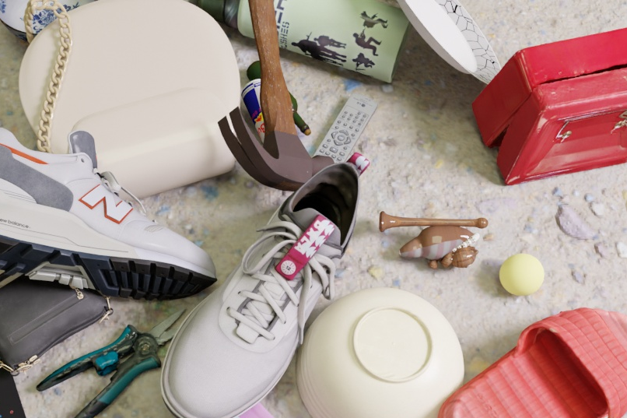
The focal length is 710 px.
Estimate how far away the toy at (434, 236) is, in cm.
68.2
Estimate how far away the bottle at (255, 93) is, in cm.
76.0
